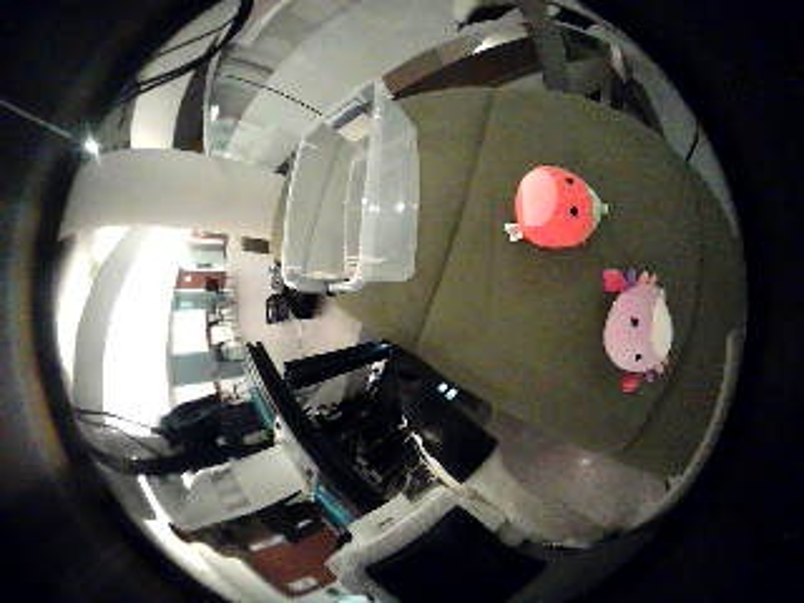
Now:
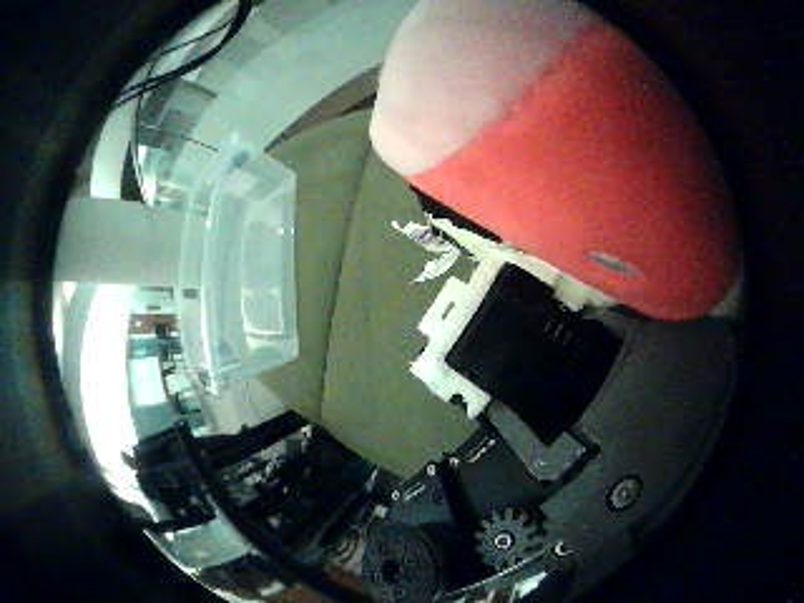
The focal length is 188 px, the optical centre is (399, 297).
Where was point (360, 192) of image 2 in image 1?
[485, 149]
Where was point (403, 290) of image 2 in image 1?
hidden
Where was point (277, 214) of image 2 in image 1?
[410, 154]
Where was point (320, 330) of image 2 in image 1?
[439, 254]
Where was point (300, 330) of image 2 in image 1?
[416, 255]
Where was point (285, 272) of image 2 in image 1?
[413, 202]
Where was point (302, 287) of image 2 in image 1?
[424, 218]
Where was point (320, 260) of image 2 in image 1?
[446, 196]
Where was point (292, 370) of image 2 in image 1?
[400, 291]
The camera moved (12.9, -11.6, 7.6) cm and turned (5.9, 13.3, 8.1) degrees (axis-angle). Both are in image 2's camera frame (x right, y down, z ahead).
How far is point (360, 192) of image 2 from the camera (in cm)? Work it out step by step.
Same point in image 1: (485, 149)
Lens distortion: too large to triangulate
Depth by eye ≈ 30.1 cm
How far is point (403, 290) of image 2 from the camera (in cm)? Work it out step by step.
Same point in image 1: hidden, so can't triangulate
Depth by eye ≈ 26.9 cm
